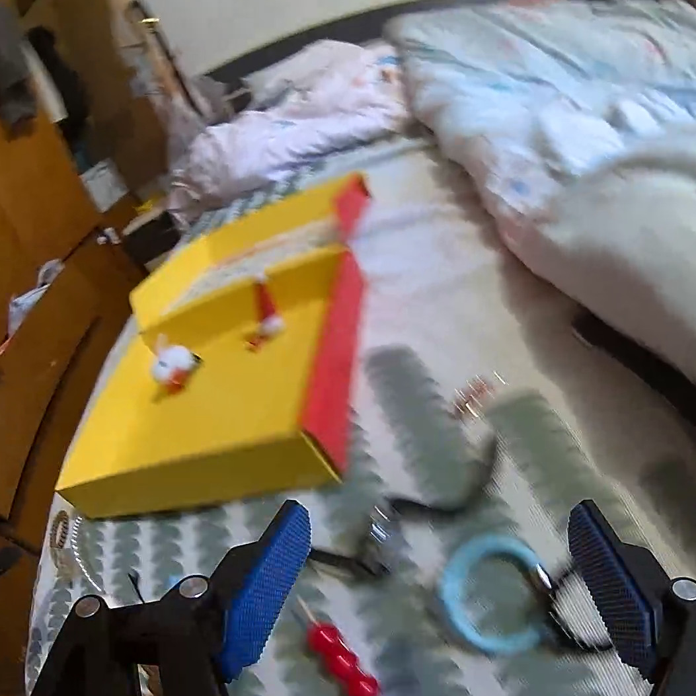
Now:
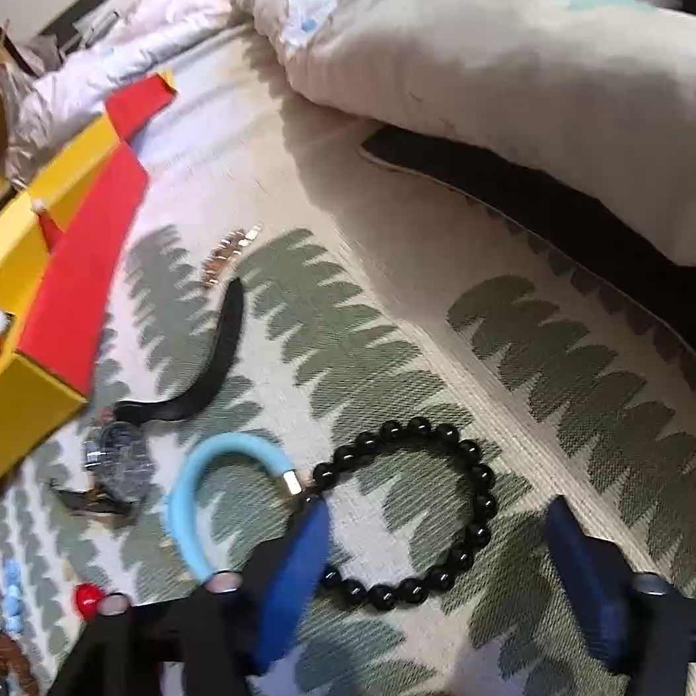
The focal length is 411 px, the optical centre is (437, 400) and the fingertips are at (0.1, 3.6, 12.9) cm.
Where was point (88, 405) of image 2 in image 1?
[341, 484]
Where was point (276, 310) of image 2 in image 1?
[522, 454]
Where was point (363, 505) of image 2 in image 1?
[586, 596]
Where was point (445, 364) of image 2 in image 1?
[636, 511]
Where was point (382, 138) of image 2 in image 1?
[588, 324]
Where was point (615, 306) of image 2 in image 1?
out of view
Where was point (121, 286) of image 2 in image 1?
[364, 388]
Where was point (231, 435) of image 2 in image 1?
[503, 541]
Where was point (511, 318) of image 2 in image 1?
[677, 486]
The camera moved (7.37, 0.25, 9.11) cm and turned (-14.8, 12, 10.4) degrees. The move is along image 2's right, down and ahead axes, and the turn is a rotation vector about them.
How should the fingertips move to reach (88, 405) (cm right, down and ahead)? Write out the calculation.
In image 1: (341, 484)
Lens distortion: too large to triangulate
Depth by eye ~ 16.7 cm
Right of the camera ~ -19.4 cm
Down from the camera ~ 0.3 cm
Offset = (right, down, depth) - fingertips = (-19.4, 0.3, 16.7) - (0.1, 3.6, 12.9) = (-19.5, -3.3, 3.8) cm
Is that point where the fingertips would close? no
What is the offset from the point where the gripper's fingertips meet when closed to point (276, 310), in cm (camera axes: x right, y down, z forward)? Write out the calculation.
In image 1: (522, 454)
Lens distortion: too large to triangulate
Depth by eye ~ 17.5 cm
Right of the camera ~ -7.4 cm
Down from the camera ~ -4.2 cm
Offset = (right, down, depth) - fingertips = (-7.4, -4.2, 17.5) - (0.1, 3.6, 12.9) = (-7.5, -7.8, 4.6) cm
Is that point where the fingertips would close? no
